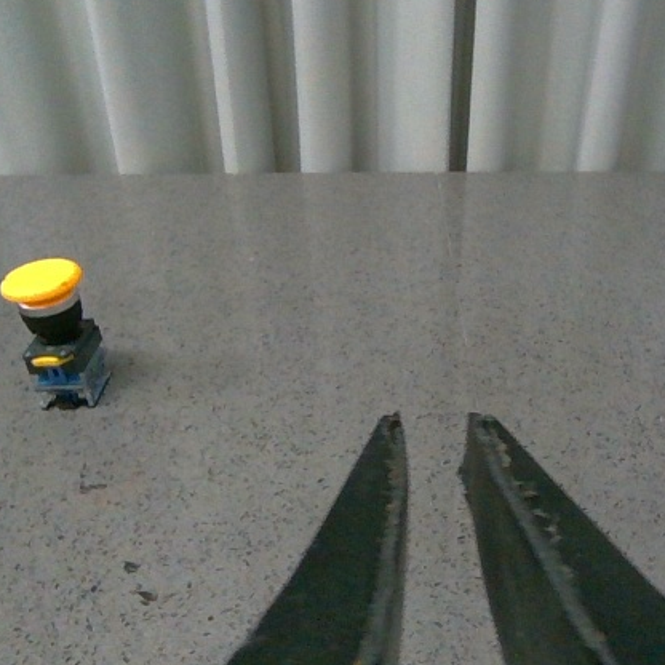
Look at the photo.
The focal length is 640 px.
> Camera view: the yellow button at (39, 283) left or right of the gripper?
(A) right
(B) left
B
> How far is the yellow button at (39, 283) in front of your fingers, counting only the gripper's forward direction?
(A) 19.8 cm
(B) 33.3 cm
A
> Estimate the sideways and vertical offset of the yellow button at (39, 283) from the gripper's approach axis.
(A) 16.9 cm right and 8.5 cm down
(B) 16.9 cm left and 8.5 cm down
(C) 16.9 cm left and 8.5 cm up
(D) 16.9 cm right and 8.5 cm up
B
